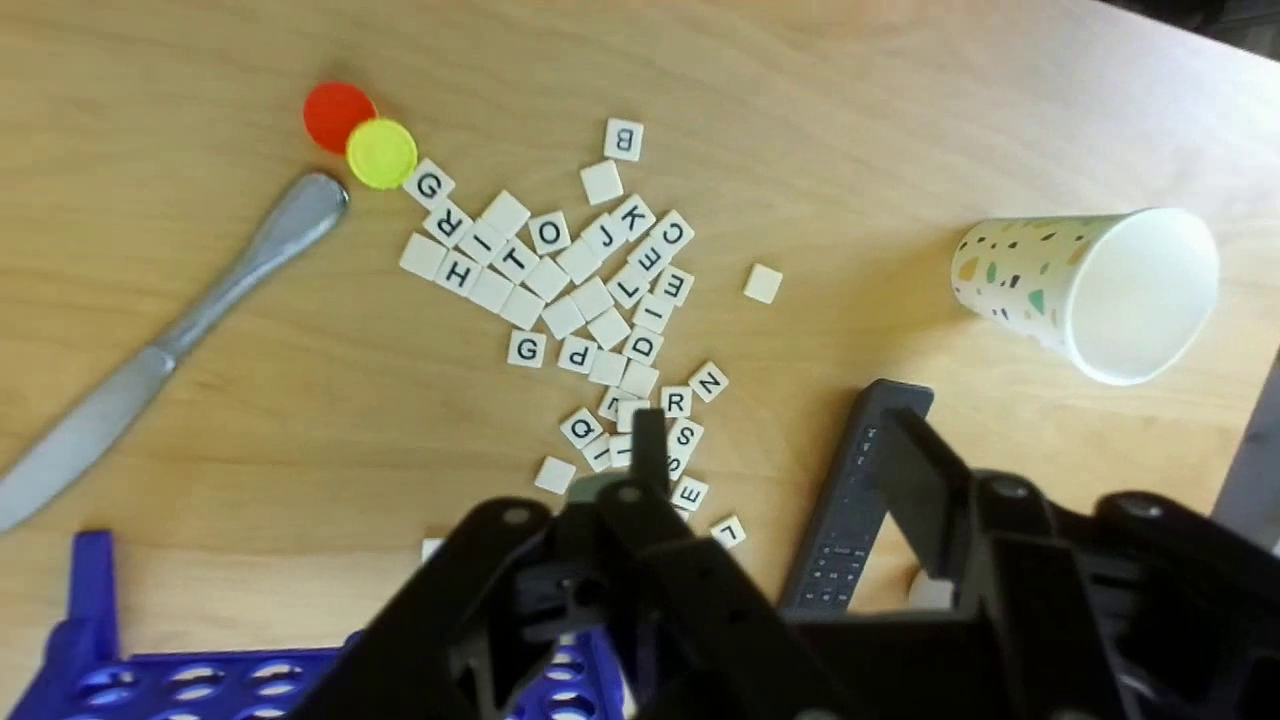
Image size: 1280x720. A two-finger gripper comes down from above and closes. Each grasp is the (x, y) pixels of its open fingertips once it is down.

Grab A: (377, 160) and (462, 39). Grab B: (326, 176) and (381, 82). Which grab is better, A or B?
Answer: B

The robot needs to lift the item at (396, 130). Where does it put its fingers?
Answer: [[328, 178], [400, 93]]

